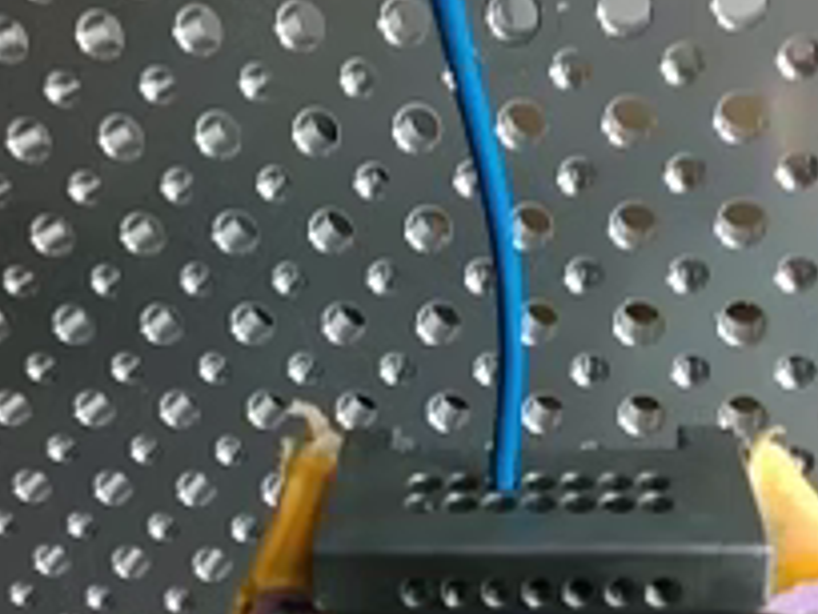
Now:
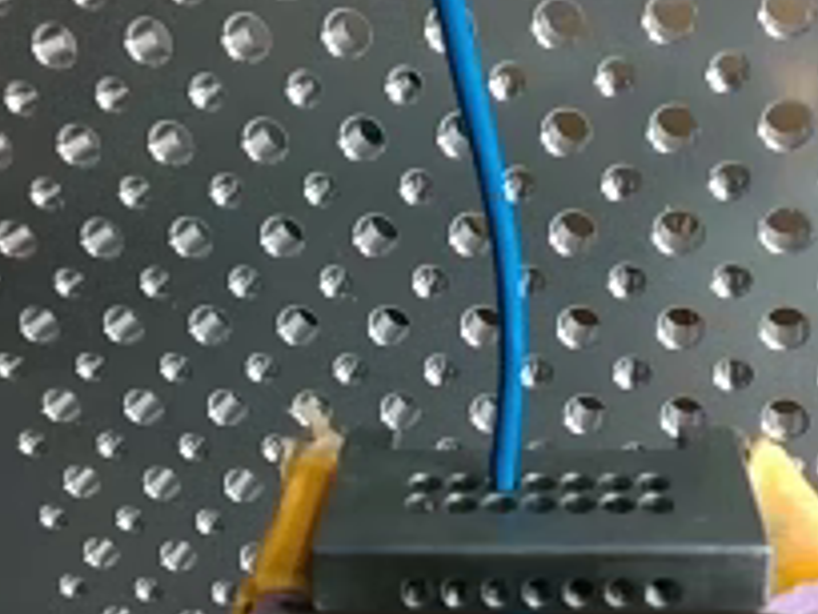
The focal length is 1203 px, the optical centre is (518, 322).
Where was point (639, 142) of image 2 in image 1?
[595, 135]
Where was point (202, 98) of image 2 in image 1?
[153, 92]
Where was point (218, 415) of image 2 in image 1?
[171, 416]
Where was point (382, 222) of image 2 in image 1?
[337, 218]
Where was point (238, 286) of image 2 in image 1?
[191, 284]
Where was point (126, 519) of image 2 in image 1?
[77, 525]
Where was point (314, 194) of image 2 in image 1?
[268, 190]
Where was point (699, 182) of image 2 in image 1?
[655, 175]
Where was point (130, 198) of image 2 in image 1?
[80, 194]
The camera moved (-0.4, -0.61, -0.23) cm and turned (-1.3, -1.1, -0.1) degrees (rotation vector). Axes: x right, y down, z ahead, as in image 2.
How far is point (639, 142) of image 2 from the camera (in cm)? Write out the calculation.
Same point in image 1: (595, 135)
Lens distortion: small
Corrected for the turn = (595, 135) rotated by (1.3, 1.1, 0.1) degrees = (619, 107)
Disparity in y = 107 - 142 = -35 px
Pixels from centre = 107 - 322 = -215 px
Depth = (focal length * move down - pixels from centre * move ahead) / disparity = (1203 * (-0.61) - (-215) * (-0.23)) / (-35) = (-733.83 - 49.45) / (-35) = -783.28 / (-35) = 22.4 cm
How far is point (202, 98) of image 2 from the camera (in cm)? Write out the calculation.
Same point in image 1: (153, 92)
Lens distortion: small
Corrected for the turn = (153, 92) rotated by (1.3, 1.1, 0.1) degrees = (177, 64)
Disparity in y = 64 - 98 = -34 px
Pixels from centre = 64 - 322 = -258 px
Depth = (focal length * move down - pixels from centre * move ahead) / disparity = (1203 * (-0.61) - (-258) * (-0.23)) / (-34) = (-733.83 - 59.34) / (-34) = -793.17 / (-34) = 23.3 cm
